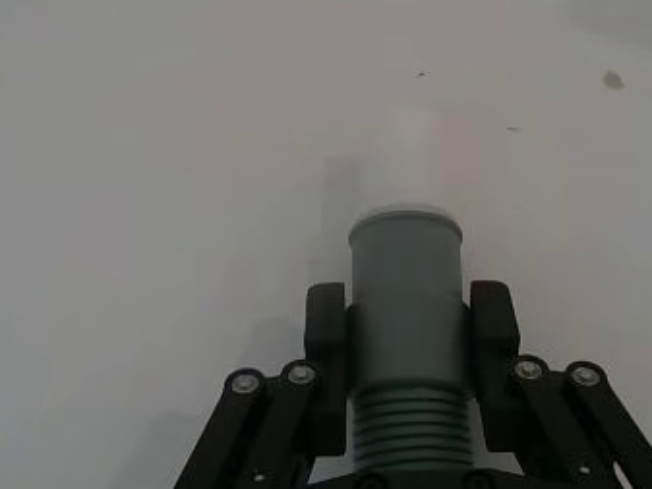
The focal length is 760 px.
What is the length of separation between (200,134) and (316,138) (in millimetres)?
31

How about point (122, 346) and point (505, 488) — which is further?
point (122, 346)

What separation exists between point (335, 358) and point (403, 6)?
10.9 cm

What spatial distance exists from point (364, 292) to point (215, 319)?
0.133ft

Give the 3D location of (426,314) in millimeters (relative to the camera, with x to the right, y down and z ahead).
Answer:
(20, 14, 152)

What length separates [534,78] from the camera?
0.20m

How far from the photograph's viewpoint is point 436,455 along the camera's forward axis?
0.14 m

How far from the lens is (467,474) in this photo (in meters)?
0.11

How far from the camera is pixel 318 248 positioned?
0.612 ft

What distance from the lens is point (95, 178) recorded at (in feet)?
0.65

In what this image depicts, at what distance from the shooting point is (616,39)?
20.1 centimetres

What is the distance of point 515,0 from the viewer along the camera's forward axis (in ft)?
0.68

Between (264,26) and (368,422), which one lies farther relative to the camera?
(264,26)

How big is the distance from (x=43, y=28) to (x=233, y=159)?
0.254 feet

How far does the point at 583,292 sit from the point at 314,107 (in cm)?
8.4

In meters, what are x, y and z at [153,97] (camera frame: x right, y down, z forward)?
(-0.046, -0.040, 0.209)

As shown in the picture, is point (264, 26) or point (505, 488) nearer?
point (505, 488)

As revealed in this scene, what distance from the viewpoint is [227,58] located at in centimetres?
21.2

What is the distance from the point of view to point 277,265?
18.5cm

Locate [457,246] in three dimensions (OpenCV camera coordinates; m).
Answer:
(0.028, 0.000, 0.163)

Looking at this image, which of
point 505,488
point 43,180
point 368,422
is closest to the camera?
point 505,488

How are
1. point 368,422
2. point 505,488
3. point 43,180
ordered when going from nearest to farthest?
point 505,488
point 368,422
point 43,180

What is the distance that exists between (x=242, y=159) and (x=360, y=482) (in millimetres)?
109
